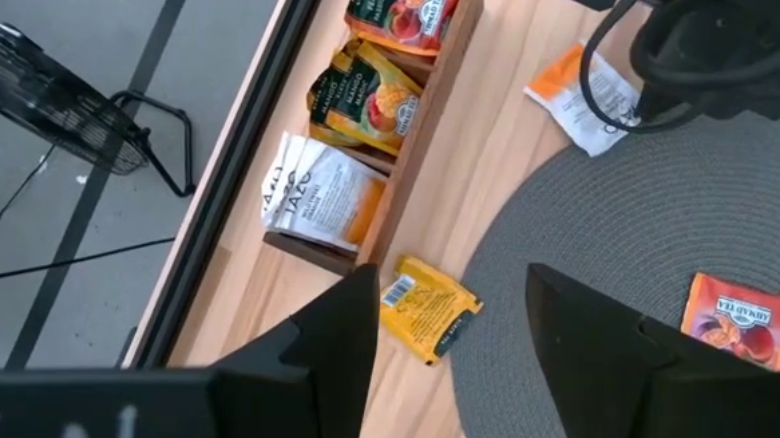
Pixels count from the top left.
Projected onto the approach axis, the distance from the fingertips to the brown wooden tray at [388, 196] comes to 0.19 metres.
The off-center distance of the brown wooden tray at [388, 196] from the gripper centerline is 0.03 metres left.
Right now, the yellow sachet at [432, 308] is 0.23 metres from the gripper tips.
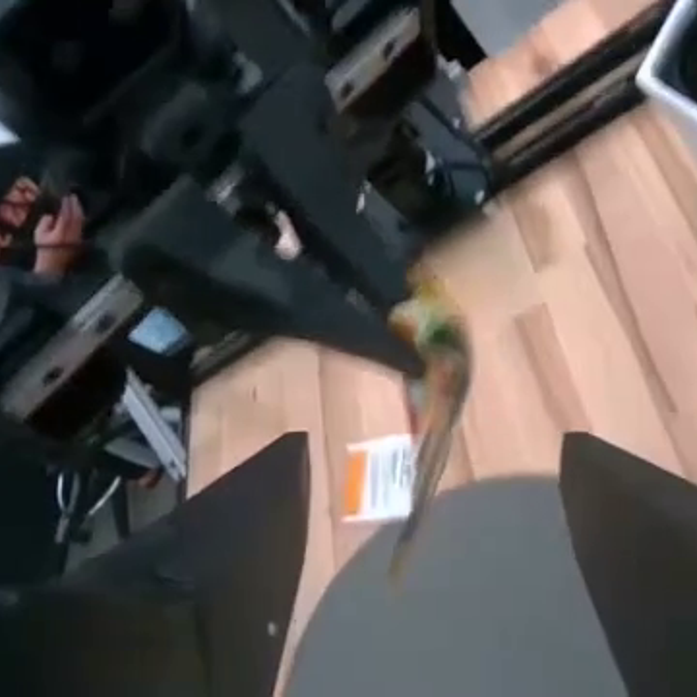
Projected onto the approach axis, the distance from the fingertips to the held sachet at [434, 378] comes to 0.05 metres.
